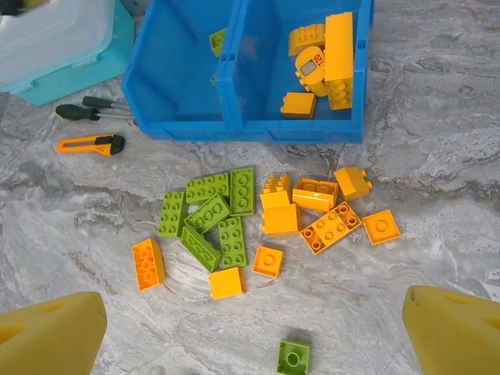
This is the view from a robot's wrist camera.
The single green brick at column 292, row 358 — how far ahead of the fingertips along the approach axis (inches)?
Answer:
around 5.6 inches
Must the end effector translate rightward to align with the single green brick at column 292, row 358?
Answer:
yes
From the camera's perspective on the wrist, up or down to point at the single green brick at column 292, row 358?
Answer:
down
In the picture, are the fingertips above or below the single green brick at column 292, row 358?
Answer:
above
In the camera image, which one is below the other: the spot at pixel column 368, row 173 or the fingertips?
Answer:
the fingertips
